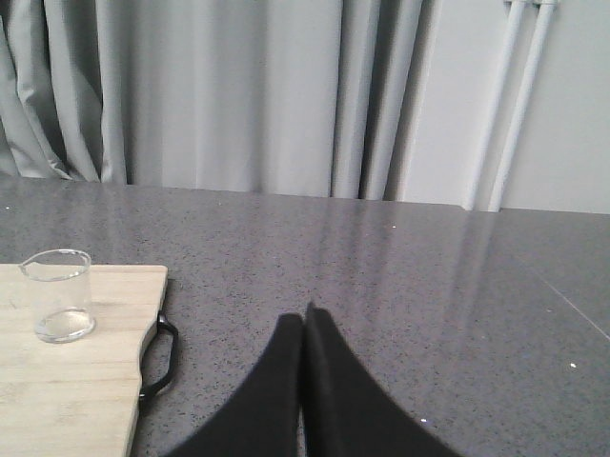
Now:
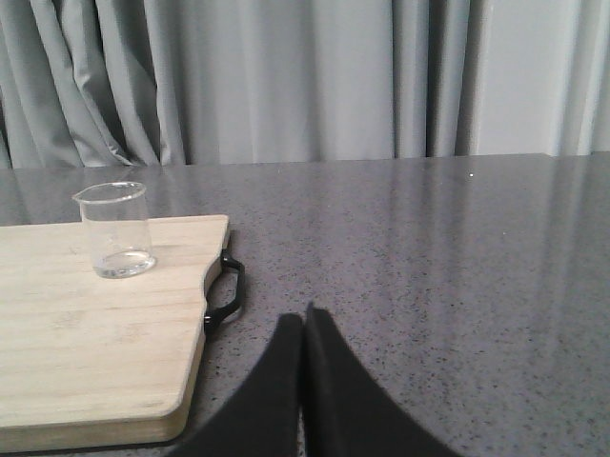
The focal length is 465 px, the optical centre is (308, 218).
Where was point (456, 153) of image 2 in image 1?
[385, 196]
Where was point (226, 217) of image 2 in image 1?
[165, 269]
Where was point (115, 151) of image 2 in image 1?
[55, 165]
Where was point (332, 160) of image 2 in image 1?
[271, 193]
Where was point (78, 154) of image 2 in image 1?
[14, 163]
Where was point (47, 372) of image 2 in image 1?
out of view
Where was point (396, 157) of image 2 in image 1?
[331, 195]
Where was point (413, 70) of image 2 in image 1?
[353, 120]
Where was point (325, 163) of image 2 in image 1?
[265, 196]
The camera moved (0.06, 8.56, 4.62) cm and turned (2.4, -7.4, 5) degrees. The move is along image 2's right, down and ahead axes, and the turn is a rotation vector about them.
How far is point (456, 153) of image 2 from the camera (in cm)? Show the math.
Same point in image 1: (385, 196)
Lens distortion: small
Corrected for the turn = (385, 196) rotated by (-2.4, 7.4, -5) degrees = (447, 206)
Shift in y = 206 − 153 = 53 px
Pixels from centre = 206 − 218 = -12 px
Depth = (focal length × move down − pixels from centre × move ahead) ÷ shift = (465 × 8.56 − (-12) × 4.62) ÷ 53 = (3980.4 − (-55.44)) ÷ 53 = 4035.84 ÷ 53 = 76.1 cm
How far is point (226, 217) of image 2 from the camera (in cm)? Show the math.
Same point in image 1: (165, 269)
Lens distortion: small
Corrected for the turn = (165, 269) rotated by (-2.4, 7.4, -5) degrees = (234, 296)
Shift in y = 296 − 217 = 79 px
Pixels from centre = 296 − 218 = 78 px
Depth = (focal length × move down − pixels from centre × move ahead) ÷ shift = (465 × 8.56 − 78 × 4.62) ÷ 79 = (3980.4 − 360.36) ÷ 79 = 3620.04 ÷ 79 = 45.8 cm
